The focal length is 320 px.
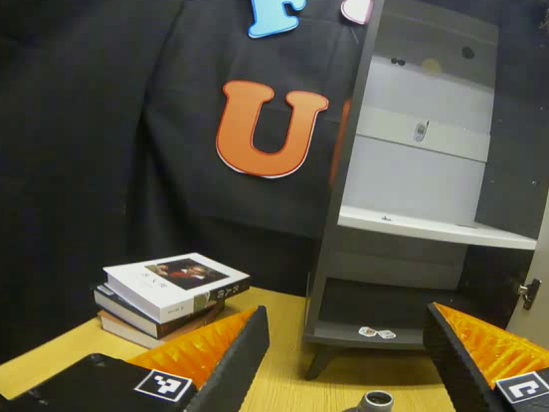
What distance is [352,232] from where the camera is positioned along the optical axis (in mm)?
625

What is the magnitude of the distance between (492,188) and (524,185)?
4.37 inches

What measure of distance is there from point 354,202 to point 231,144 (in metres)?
0.393

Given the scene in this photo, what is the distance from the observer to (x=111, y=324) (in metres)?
0.472

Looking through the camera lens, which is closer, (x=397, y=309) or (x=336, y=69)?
(x=397, y=309)

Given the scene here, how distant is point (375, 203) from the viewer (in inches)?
25.04

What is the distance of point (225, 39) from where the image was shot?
2.840ft

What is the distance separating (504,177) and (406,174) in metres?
0.209

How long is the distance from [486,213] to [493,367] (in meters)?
0.606

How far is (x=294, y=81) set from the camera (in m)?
0.848

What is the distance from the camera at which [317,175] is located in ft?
2.678

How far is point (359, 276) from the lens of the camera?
64.0 centimetres

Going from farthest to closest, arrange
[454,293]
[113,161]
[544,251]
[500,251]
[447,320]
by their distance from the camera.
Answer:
[113,161], [454,293], [500,251], [544,251], [447,320]

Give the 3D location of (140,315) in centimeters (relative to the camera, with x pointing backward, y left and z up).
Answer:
(-45.2, 22.3, -19.9)

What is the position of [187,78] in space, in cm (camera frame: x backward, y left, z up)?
(-85.9, 28.0, 41.4)

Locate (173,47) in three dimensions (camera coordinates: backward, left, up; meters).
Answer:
(-0.861, 0.354, 0.542)

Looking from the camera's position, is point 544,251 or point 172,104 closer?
point 544,251

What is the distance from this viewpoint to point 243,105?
84.7 cm

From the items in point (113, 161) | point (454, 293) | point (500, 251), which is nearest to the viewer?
point (500, 251)

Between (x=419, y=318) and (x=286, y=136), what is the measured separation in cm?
59.9

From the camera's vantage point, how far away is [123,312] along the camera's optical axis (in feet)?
1.532

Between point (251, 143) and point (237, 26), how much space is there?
45.7 centimetres

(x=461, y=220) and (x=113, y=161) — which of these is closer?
(x=461, y=220)
